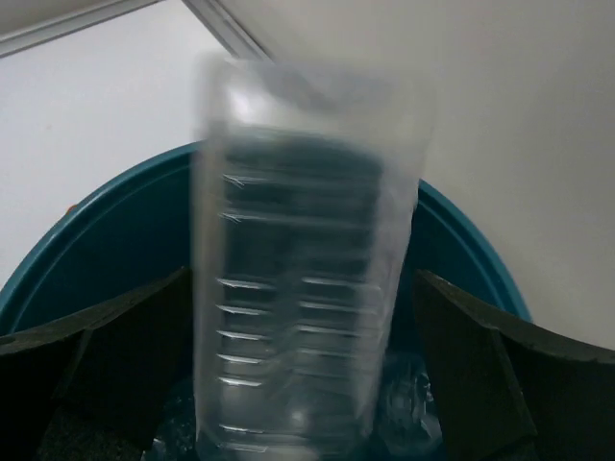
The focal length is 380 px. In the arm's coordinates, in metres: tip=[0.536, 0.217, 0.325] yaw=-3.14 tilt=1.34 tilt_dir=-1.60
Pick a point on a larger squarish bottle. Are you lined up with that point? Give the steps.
Larger squarish bottle: at (321, 316)
Going straight down, the gripper lands at: (297, 291)
Offset right in the picture ≈ 0.012 m
Offset up in the picture ≈ -0.009 m
Picture right, in the arm's axes = (cos(yaw), sin(yaw)) = (cos(-3.14), sin(-3.14)) = (-1.000, -0.002)
Picture up, in the arm's axes = (-sin(yaw), cos(yaw)) = (0.002, -1.000)
Move = offset right * picture right + offset up * picture up = 0.012 * (-1.000, -0.002) + (-0.009) * (0.002, -1.000) = (-0.012, 0.009) m
Target = tip + move = (0.536, 0.217) + (-0.012, 0.009) = (0.524, 0.226) m
Length of the move = sqrt((-0.012)^2 + 0.009^2) = 0.015 m
Lined up (within 0.02 m)? 0.015 < 0.02, so yes
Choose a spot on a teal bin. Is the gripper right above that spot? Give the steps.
Teal bin: at (122, 239)
Going straight down, the gripper lands at: (297, 291)
Offset right in the picture ≈ -0.092 m
Offset up in the picture ≈ 0.033 m
Picture right, in the arm's axes = (cos(yaw), sin(yaw)) = (cos(-3.14), sin(-3.14)) = (-1.000, -0.002)
Picture up, in the arm's axes = (-sin(yaw), cos(yaw)) = (0.002, -1.000)
Move = offset right * picture right + offset up * picture up = -0.092 * (-1.000, -0.002) + 0.033 * (0.002, -1.000) = (0.092, -0.033) m
Target = tip + move = (0.536, 0.217) + (0.092, -0.033) = (0.628, 0.184) m
Length of the move = sqrt(0.092^2 + (-0.033)^2) = 0.098 m
Lined up (within 0.02 m)? 0.098 >= 0.02, so no
